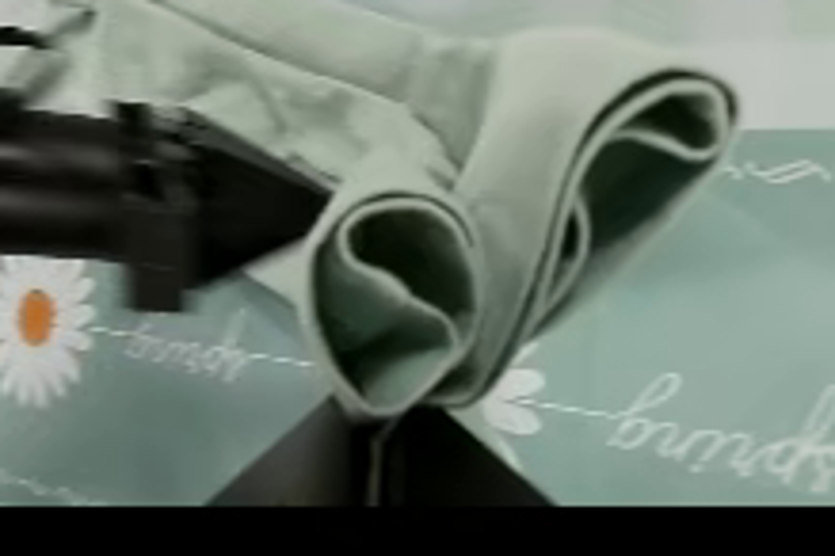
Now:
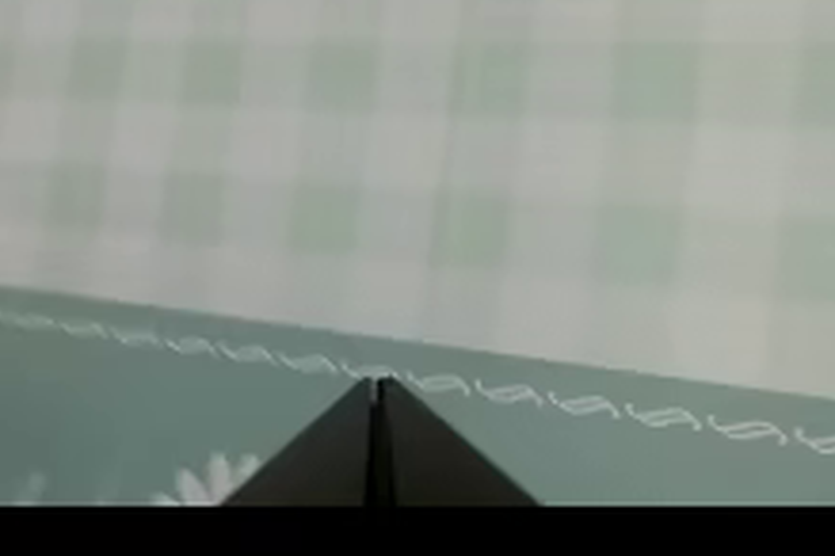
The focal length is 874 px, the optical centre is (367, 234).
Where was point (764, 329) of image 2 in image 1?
out of view
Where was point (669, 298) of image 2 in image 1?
out of view
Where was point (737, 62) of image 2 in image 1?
out of view
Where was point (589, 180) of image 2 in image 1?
out of view
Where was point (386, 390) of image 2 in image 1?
on the gripper
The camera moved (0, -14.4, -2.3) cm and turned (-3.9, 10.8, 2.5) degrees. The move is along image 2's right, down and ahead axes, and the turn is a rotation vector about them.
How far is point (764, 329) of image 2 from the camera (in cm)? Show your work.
Same point in image 1: out of view, so can't triangulate
Depth ≈ 38.8 cm
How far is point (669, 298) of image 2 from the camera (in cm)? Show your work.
Same point in image 1: out of view, so can't triangulate
Depth ≈ 40.2 cm
